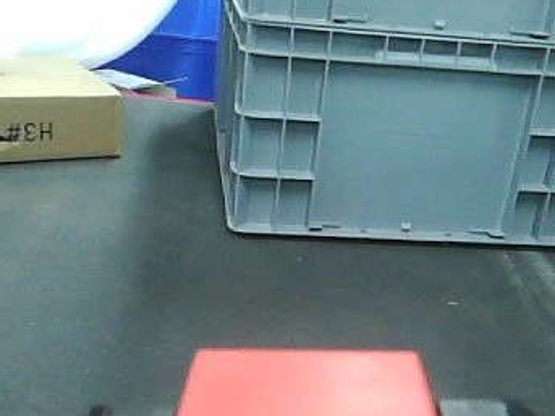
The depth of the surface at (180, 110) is 132.6cm.
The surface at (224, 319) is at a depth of 68.4cm.
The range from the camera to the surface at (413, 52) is 80.0cm.
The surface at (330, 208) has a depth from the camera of 85.4cm.
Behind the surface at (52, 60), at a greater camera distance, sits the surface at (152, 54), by 43.5cm.
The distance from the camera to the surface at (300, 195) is 84.6cm.
